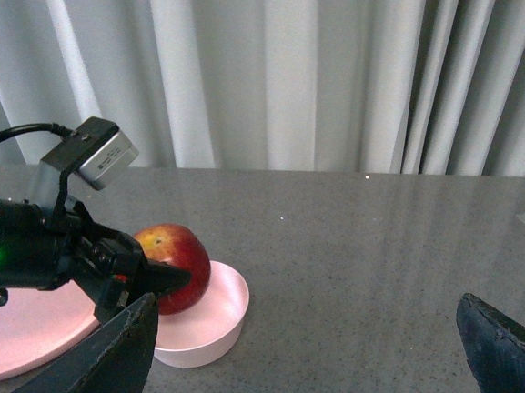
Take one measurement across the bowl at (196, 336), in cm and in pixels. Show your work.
Actual size: about 11.4 cm
Edges: (165, 363), (244, 280)
Size in pixels = sqrt((244 - 165)^2 + (363 - 280)^2) = 115 px
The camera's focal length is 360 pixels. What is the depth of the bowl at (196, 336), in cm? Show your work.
Distance from the camera = focal length * actual size / size in pixels = 360 * 11.4 / 115 = 35.7 cm
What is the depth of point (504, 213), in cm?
59.9
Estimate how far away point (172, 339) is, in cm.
38.0
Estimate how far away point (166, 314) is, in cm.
36.4
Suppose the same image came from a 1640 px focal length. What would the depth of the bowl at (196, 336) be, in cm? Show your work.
Distance from the camera = focal length * actual size / size in pixels = 1640 * 11.4 / 115 = 162.6 cm
